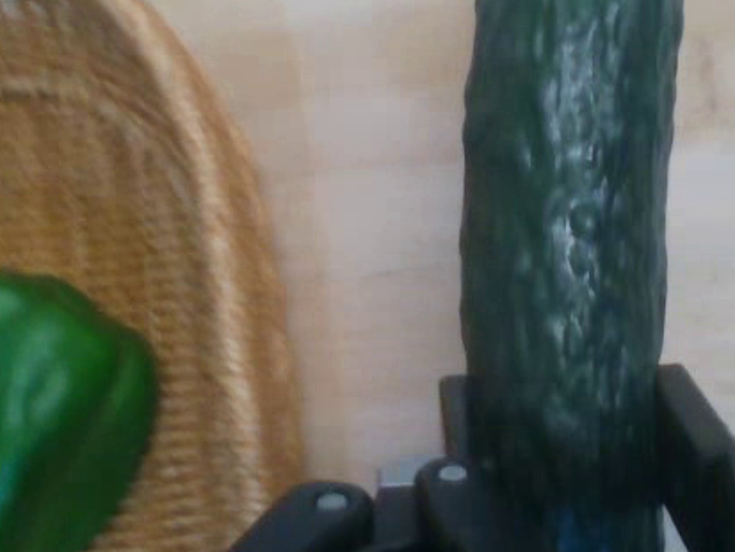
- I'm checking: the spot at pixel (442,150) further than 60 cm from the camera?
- no
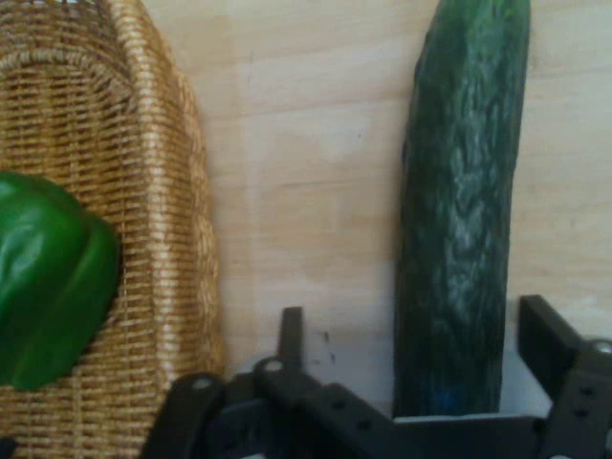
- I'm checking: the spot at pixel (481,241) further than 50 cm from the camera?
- no
